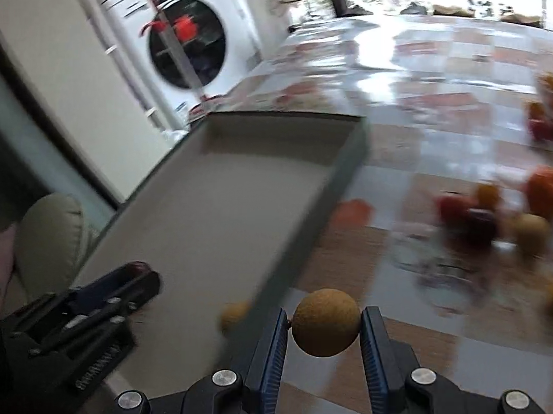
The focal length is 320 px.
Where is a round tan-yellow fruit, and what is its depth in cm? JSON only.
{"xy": [326, 322], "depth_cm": 10.9}
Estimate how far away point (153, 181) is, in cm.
31.4
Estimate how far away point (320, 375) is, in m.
0.18
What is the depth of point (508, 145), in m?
0.24
